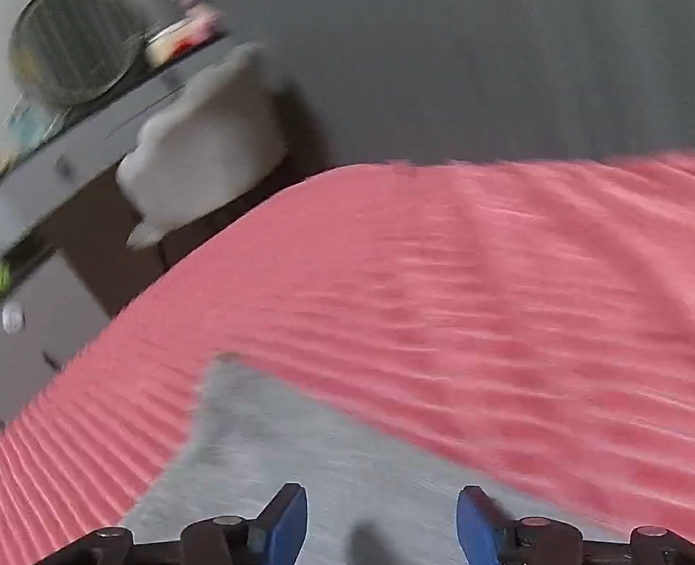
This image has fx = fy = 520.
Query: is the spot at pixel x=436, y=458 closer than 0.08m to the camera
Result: Nope
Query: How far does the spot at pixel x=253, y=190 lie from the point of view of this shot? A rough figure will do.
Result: Somewhere near 1.40m.
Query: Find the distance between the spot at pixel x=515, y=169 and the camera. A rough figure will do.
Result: 0.38m or so.
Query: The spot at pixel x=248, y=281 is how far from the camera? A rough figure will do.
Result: The depth is 0.39m.
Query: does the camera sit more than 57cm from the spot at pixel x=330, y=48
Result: Yep
